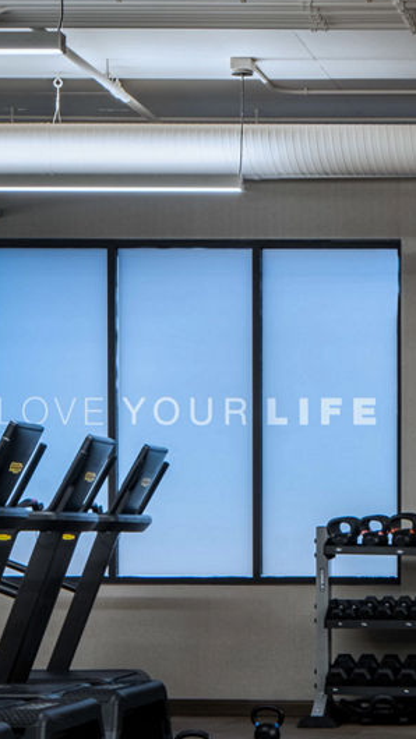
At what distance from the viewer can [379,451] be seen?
39.3ft

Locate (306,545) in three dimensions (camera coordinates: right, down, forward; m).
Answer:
(0.69, 1.23, 11.98)

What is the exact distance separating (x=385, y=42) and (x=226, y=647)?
14.1 ft

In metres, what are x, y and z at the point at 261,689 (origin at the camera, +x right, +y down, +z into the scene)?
(0.38, 2.22, 11.82)

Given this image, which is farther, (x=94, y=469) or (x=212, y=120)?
(x=212, y=120)

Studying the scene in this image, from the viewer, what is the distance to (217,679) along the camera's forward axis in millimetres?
11825

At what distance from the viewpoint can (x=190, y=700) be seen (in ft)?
38.8

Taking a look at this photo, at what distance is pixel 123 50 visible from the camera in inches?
401

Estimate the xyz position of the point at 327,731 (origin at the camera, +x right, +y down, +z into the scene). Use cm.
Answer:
(76, 229, 1081)

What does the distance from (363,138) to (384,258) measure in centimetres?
197

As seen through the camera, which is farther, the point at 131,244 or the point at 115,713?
the point at 131,244

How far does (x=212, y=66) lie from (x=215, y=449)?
2.81 m

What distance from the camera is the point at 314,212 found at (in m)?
12.1

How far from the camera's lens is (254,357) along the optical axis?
39.6ft

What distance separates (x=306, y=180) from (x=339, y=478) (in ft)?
6.77

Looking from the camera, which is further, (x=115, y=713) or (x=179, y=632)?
(x=179, y=632)

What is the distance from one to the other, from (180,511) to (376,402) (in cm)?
156

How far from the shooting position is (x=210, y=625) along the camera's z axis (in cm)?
1184

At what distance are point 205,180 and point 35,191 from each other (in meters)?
1.22

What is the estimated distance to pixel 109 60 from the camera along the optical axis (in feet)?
34.2

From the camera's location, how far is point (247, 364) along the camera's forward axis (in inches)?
477
